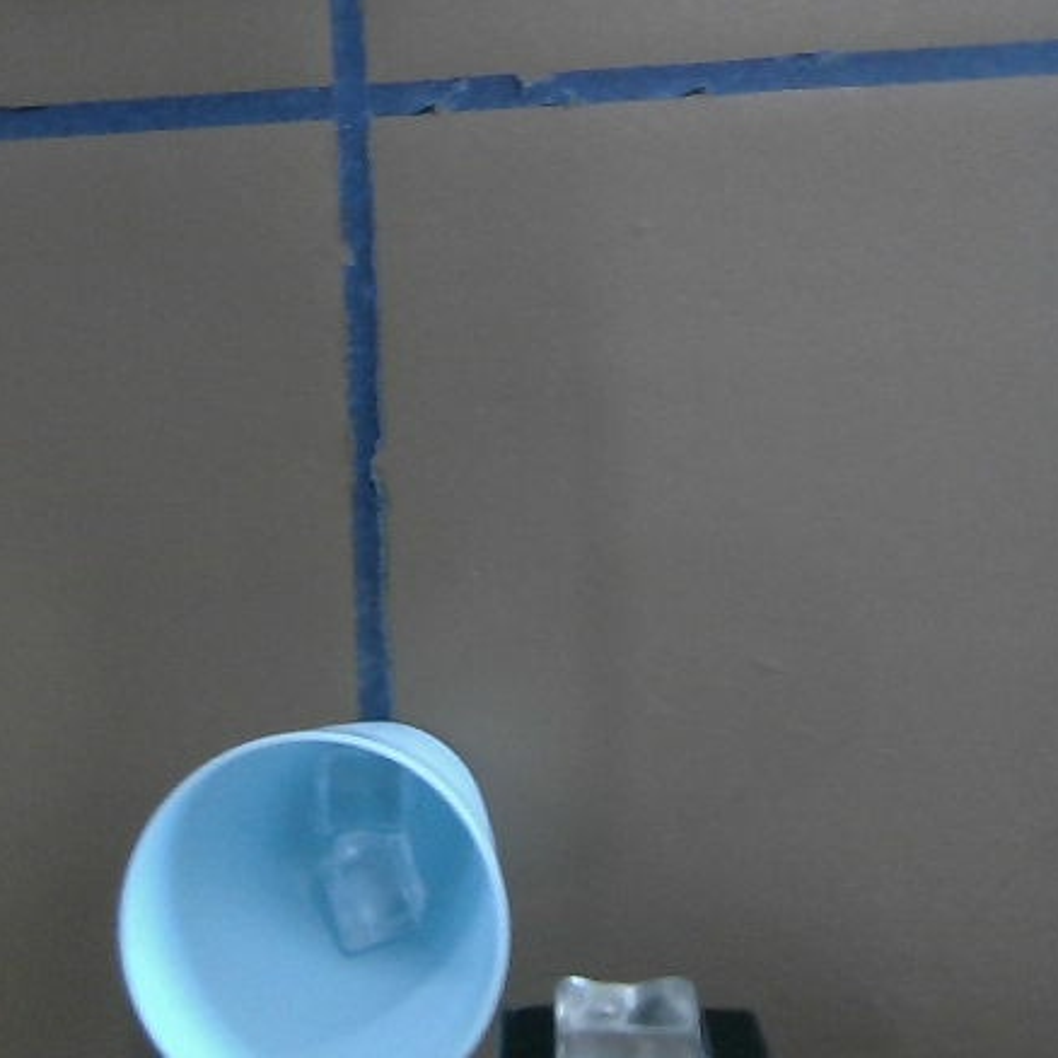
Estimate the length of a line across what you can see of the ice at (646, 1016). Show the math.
True size: about 2.0 cm
Edges: (556, 1016), (699, 1016)
Size in pixels = 699 - 556 = 143 px
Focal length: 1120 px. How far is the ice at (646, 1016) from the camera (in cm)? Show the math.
Distance from the camera = focal length * true size / size in pixels = 1120 * 2.0 / 143 = 15.7 cm
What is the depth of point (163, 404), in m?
0.31
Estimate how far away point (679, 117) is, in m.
0.31
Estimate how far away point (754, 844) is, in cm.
30.0
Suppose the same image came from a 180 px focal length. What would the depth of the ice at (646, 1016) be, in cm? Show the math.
Distance from the camera = focal length * true size / size in pixels = 180 * 2.0 / 143 = 2.5 cm
